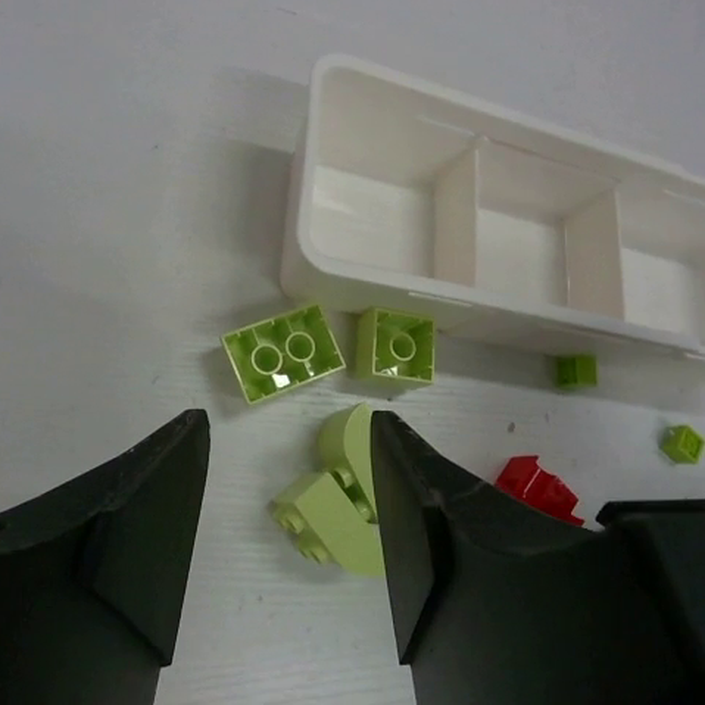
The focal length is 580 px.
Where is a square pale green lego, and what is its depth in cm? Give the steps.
Position in the image: (281, 352)
Edges: (234, 371), (332, 333)
Size in the image = √((332 - 234)² + (371 - 333)²) = 105 px
True size ≈ 4.5 cm
Depth = focal length · true size / size in the image = 580 · 4.5 / 105 = 24.9 cm
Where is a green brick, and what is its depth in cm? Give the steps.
Position in the image: (685, 446)
Edges: (661, 444), (704, 444)
Size in the image = 704 - 661 = 43 px
True size ≈ 2.5 cm
Depth = focal length · true size / size in the image = 580 · 2.5 / 43 = 33.7 cm
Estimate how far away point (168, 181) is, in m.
0.266
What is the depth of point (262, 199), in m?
0.280
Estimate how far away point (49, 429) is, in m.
0.228
